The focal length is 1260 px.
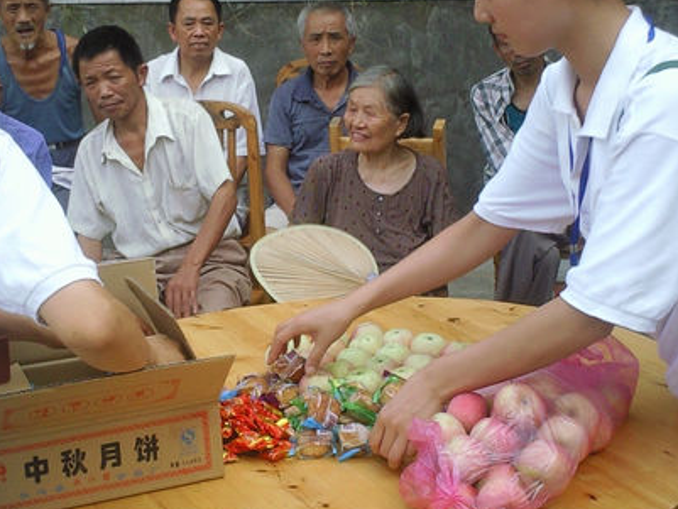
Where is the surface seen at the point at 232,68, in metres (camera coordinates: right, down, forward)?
(-0.42, -0.73, 4.94)

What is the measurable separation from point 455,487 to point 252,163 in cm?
258

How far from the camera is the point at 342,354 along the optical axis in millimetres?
2122

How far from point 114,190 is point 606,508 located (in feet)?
8.43

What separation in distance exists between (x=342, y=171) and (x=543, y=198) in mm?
1931

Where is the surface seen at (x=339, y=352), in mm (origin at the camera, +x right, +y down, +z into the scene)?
(-1, 168, 2149)

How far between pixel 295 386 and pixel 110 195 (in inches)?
79.4

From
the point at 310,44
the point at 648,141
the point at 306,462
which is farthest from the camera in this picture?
the point at 310,44

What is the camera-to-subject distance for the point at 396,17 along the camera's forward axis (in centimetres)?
561

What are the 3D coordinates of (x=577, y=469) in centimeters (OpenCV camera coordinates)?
(33, 30, 176)

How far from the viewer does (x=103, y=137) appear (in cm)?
393

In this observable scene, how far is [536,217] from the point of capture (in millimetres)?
2067

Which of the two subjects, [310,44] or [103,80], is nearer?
[103,80]

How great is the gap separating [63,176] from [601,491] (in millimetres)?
3126

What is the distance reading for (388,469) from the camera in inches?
71.0

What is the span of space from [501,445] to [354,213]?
91.1 inches

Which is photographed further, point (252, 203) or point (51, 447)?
point (252, 203)

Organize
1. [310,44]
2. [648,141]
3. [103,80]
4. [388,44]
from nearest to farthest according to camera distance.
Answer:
[648,141] → [103,80] → [310,44] → [388,44]

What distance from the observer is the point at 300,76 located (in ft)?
15.4

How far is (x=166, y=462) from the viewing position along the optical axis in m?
1.76

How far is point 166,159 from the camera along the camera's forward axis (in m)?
3.93

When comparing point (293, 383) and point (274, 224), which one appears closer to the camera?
point (293, 383)

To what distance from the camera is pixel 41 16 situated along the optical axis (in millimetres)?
4617
